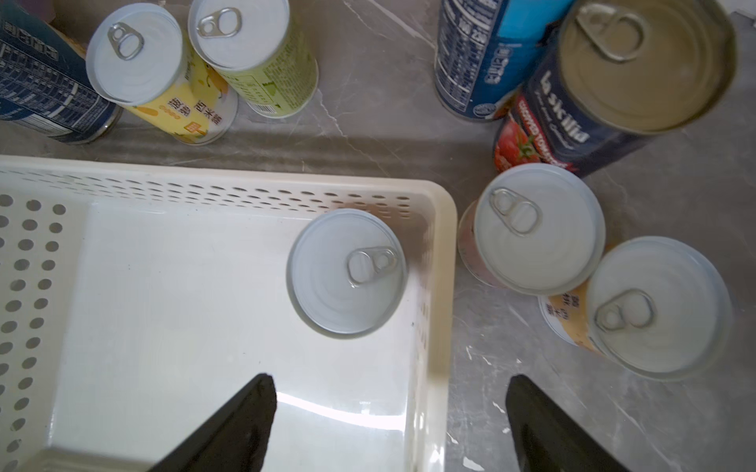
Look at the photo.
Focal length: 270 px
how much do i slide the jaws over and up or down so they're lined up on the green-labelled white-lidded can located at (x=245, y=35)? For a straight-on approach to the green-labelled white-lidded can located at (x=245, y=35), shift the end effector 4.1 in to the left and 4.9 in up.
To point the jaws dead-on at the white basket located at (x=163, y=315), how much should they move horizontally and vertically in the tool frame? In the gripper's frame, pointing the fingers straight at the white basket located at (x=163, y=315) calls for a shift of 7.8 in to the left and 2.9 in down.
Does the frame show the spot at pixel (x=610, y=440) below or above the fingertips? In the frame, the spot at pixel (x=610, y=440) is below the fingertips.
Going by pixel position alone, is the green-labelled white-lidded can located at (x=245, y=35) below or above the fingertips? In the camera image, the green-labelled white-lidded can located at (x=245, y=35) is above the fingertips.
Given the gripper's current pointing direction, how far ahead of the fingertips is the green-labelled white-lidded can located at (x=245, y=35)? The green-labelled white-lidded can located at (x=245, y=35) lies ahead of the gripper tips, along the gripper axis, by 6.6 in.
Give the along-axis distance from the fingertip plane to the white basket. In the gripper's forward direction, the gap from the tips to the white basket measures 4.6 in.
